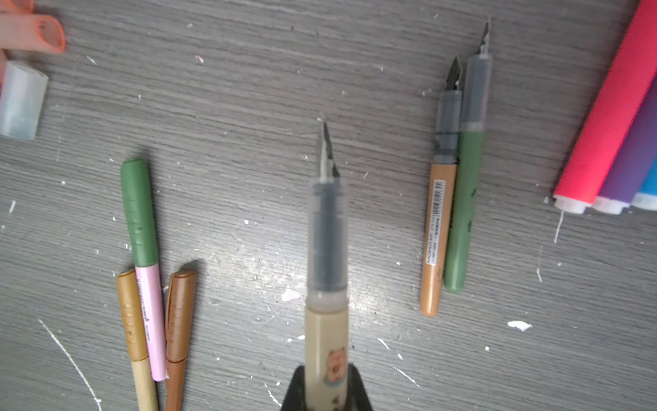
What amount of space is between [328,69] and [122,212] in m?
0.15

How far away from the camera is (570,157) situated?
0.455 feet

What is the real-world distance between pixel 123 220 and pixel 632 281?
0.965 ft

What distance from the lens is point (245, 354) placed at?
0.18 metres

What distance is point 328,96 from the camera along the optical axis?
0.483ft

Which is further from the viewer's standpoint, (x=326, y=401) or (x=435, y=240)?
(x=435, y=240)

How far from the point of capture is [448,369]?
0.17m

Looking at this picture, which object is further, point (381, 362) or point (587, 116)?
point (381, 362)

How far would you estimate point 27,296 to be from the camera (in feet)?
0.62

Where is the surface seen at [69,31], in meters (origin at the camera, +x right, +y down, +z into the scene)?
(-0.139, -0.087, 0.152)

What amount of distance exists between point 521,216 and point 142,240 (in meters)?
0.21

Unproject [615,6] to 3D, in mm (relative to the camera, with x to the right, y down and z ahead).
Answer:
(128, -82, 130)

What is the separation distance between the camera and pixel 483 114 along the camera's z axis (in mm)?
133

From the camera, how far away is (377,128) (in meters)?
0.15

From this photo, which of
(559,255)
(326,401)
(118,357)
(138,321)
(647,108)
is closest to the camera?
(326,401)

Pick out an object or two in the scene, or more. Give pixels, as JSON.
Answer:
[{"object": "beige pen", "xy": [327, 249]}]

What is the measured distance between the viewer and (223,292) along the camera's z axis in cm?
17.4

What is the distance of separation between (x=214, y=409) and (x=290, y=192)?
0.16 meters
